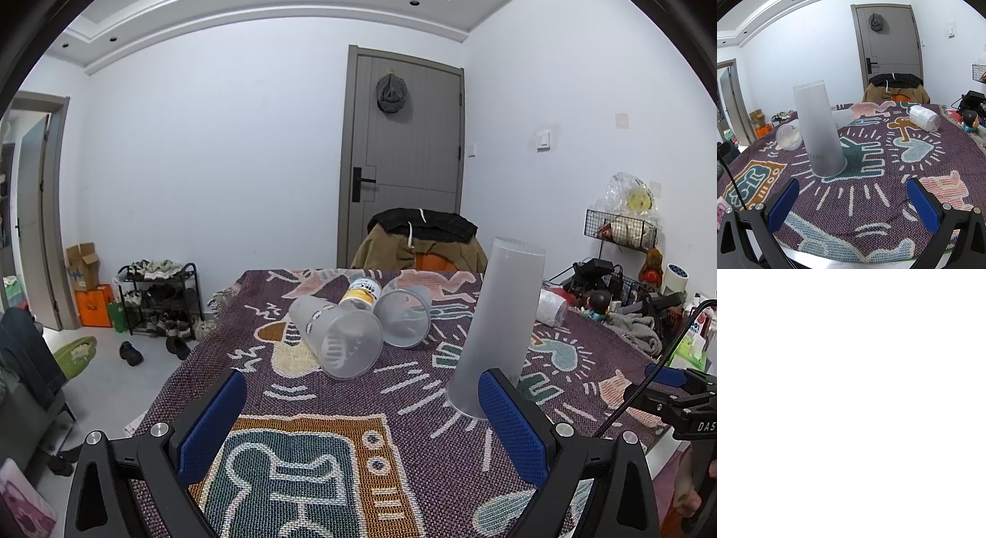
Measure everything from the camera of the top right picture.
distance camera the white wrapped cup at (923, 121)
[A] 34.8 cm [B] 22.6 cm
[A] 34.8 cm
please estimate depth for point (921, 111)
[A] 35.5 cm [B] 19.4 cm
[A] 35.5 cm
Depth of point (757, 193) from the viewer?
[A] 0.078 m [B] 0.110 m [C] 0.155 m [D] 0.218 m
[D] 0.218 m
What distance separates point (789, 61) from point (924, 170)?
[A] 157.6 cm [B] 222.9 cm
[B] 222.9 cm
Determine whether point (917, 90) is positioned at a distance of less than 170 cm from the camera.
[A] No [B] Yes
[B] Yes
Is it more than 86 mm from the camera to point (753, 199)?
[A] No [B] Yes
[B] Yes
